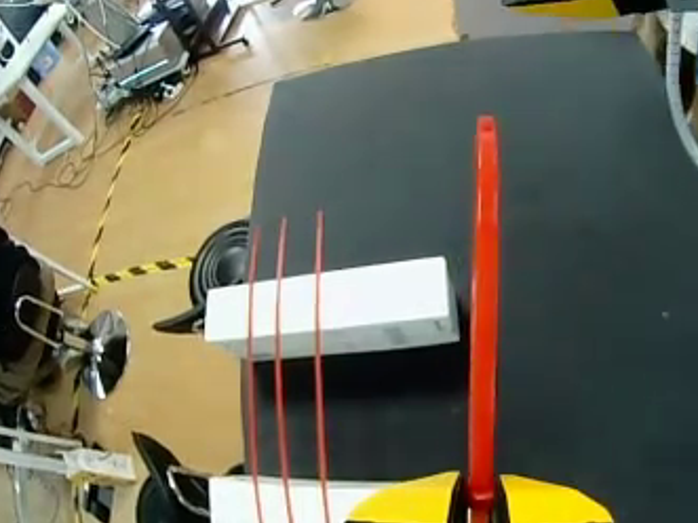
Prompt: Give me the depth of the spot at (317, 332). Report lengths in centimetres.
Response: I'd say 44.6 centimetres.

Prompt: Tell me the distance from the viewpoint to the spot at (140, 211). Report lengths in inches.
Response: I'd estimate 79.4 inches.

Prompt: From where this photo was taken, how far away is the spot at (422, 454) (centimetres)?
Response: It's roughly 46.6 centimetres from the lens.

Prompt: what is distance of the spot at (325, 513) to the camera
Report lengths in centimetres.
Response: Roughly 37.0 centimetres.

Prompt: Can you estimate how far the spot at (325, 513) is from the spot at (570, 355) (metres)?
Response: Around 0.319 metres.

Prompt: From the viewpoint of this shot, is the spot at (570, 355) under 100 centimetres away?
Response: yes

